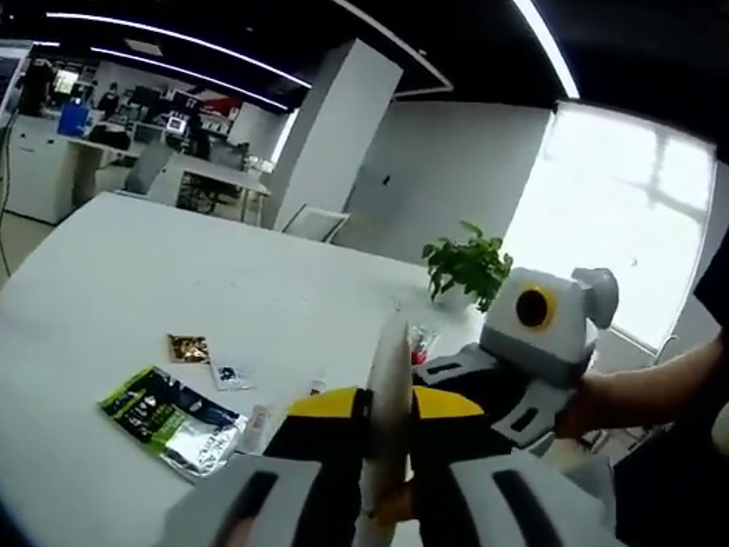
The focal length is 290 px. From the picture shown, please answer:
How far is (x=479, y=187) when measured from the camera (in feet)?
8.76

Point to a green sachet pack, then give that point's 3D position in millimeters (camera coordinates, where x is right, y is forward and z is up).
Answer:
[171,417], at (-222, 250, -167)

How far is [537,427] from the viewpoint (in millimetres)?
113

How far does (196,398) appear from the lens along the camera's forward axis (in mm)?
298

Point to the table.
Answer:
[90, 282]

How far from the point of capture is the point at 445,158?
301.8cm

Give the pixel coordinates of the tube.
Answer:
(390, 380)

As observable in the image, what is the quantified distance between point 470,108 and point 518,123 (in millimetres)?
694

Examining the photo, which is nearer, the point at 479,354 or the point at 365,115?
the point at 479,354

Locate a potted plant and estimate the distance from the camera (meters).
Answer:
[470,263], 1.012 meters

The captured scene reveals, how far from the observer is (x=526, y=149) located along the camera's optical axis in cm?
231.3

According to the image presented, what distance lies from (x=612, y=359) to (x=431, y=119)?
3.31m

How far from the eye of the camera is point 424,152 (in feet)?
10.63

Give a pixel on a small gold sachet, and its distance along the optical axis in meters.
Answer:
[187, 348], 0.372 meters

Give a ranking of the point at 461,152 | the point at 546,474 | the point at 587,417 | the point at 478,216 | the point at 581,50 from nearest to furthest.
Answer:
the point at 546,474 → the point at 587,417 → the point at 581,50 → the point at 478,216 → the point at 461,152

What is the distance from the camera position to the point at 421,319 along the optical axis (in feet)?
2.94

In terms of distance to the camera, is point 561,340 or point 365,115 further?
point 365,115

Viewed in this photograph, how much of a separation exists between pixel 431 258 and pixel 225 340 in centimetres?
91.0

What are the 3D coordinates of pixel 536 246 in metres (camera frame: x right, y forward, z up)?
(1.511, 2.246, 0.221)

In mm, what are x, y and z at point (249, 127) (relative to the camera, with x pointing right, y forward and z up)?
(-2461, 5202, 2978)

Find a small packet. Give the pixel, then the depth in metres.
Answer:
[229, 375], 0.372 metres

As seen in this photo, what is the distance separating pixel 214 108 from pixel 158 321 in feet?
20.09

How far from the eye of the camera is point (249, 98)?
494.6 cm
